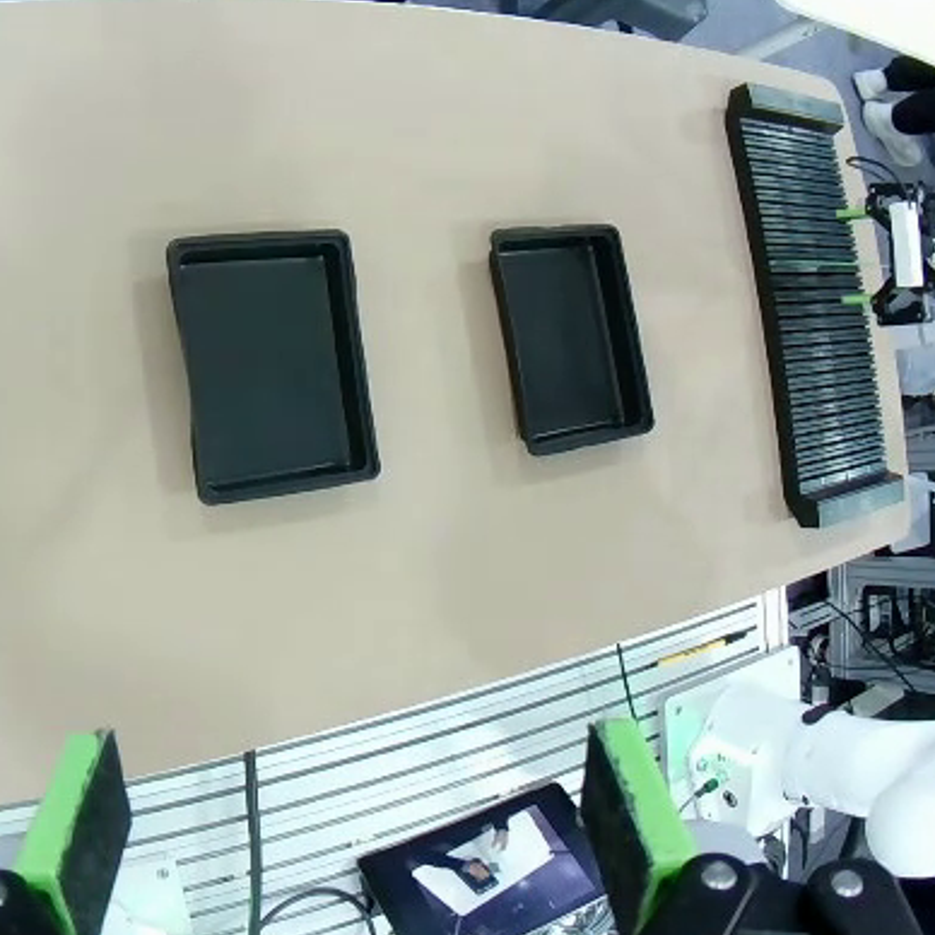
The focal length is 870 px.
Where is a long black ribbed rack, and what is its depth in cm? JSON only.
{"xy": [839, 478], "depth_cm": 86.5}
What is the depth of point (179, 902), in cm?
73.7
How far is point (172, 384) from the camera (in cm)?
61.7
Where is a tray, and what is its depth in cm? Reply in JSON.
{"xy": [266, 309], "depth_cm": 64.1}
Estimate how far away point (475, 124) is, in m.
0.72
